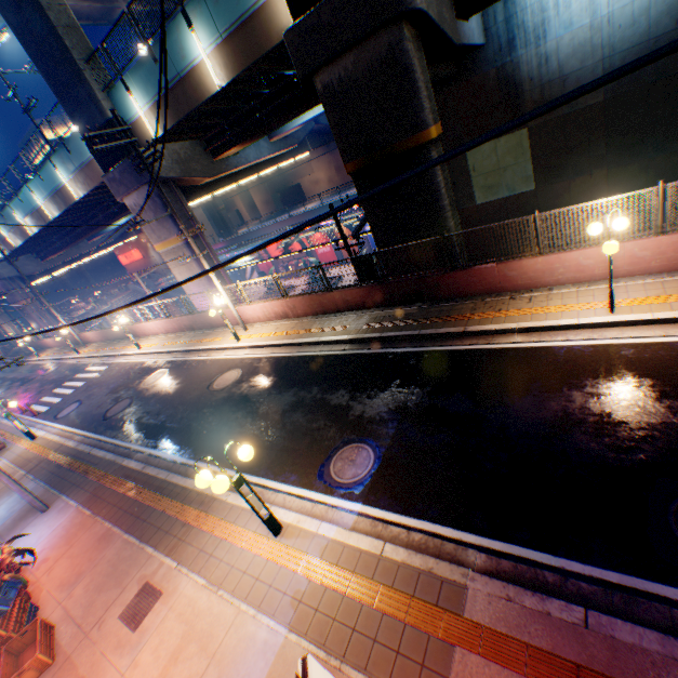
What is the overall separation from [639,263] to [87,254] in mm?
53079

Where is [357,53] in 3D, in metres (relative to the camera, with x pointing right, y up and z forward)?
(0.55, 8.48, 10.20)

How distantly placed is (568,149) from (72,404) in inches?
1132

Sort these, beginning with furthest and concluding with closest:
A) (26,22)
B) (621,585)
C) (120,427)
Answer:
(26,22), (120,427), (621,585)

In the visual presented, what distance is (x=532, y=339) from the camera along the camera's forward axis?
887 centimetres

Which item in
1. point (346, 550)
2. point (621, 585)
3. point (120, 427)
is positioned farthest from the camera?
point (120, 427)

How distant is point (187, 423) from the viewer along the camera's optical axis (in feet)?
40.4

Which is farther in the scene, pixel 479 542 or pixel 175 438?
pixel 175 438

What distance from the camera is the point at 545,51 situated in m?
15.1

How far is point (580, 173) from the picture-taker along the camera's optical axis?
1700 cm

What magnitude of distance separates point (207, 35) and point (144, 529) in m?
16.2

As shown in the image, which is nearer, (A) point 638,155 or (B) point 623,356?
(B) point 623,356

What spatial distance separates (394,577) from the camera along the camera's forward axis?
5328mm

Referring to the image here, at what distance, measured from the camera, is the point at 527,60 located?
50.8 ft

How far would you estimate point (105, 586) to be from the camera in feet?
24.3

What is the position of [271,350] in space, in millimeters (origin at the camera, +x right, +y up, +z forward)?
(-2824, -499, 14621)

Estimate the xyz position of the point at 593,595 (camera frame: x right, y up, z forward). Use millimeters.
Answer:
(3248, -3274, 4422)

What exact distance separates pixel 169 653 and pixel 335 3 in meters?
15.3

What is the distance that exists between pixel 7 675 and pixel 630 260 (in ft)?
51.8

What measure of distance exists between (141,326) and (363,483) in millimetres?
22228

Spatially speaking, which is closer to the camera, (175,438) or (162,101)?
(175,438)

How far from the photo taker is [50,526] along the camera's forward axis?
395 inches

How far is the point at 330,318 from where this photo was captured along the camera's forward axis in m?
14.5
